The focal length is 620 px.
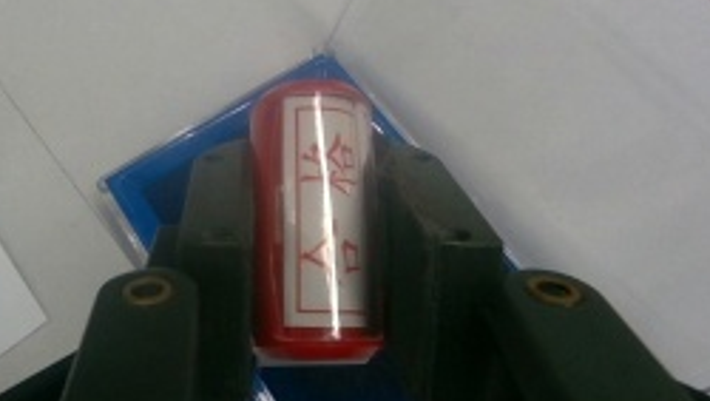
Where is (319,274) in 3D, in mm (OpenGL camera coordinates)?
(-5, -10, -85)

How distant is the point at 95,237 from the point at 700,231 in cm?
18.7

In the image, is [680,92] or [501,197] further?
[680,92]

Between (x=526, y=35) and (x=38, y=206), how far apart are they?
0.18m

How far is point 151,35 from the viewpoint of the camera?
0.21 meters

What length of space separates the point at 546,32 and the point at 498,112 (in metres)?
0.04

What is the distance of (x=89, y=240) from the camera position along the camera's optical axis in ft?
0.60

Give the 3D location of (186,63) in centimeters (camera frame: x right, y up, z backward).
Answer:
(-6.0, 4.8, -21.1)

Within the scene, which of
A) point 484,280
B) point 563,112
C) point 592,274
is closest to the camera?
point 484,280

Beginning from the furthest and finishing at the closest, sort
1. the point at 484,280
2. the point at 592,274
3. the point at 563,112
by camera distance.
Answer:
the point at 563,112, the point at 592,274, the point at 484,280

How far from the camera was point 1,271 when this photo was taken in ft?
0.57

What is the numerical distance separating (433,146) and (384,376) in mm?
79

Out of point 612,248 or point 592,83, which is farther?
point 592,83

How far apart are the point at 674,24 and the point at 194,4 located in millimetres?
175

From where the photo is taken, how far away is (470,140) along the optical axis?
0.21 m

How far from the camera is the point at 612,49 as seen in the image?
0.23m

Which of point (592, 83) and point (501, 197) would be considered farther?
point (592, 83)

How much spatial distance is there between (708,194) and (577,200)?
41 mm

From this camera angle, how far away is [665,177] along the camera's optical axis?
21.5 centimetres

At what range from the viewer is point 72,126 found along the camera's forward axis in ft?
0.65

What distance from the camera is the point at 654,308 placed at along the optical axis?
198 mm

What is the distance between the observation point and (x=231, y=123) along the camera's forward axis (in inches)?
7.28

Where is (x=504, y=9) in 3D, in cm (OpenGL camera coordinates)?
(5.4, 7.1, -23.4)
